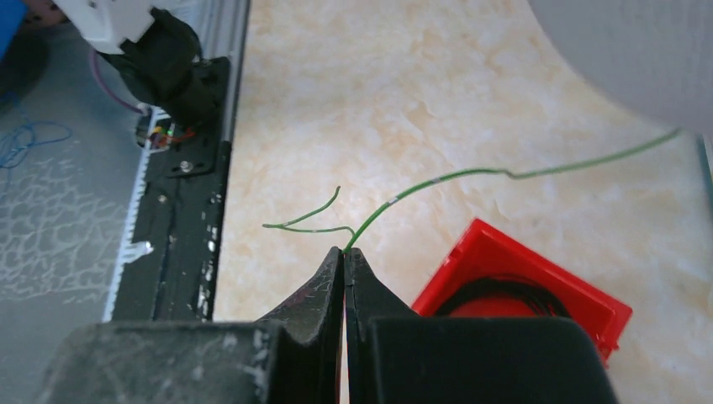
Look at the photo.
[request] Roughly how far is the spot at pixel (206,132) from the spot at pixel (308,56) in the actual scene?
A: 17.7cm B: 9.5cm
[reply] A
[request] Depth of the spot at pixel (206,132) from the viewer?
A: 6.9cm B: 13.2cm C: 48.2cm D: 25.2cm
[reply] C
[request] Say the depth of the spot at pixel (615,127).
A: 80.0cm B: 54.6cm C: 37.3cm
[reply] C
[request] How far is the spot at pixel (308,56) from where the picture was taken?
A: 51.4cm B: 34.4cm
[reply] A
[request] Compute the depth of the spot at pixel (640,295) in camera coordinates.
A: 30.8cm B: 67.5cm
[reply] A
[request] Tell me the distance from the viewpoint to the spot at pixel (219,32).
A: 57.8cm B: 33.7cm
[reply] A
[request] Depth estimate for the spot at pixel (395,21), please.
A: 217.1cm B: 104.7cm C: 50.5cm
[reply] C
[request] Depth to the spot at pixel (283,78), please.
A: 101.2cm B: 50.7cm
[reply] B
